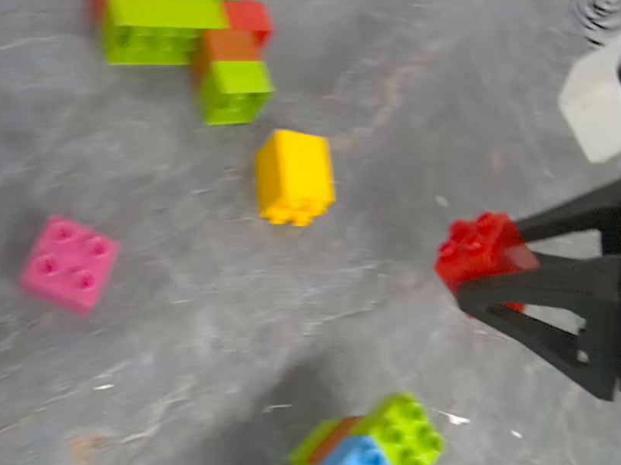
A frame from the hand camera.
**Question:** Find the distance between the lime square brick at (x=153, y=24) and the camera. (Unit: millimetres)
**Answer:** 275 millimetres.

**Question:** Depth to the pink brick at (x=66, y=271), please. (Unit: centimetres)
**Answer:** 23.1 centimetres.

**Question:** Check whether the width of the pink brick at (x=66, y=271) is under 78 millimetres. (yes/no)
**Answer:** Yes.

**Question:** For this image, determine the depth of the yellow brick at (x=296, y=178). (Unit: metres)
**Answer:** 0.292 metres.

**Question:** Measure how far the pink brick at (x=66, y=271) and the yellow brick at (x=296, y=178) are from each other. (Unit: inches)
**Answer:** 5.2 inches.

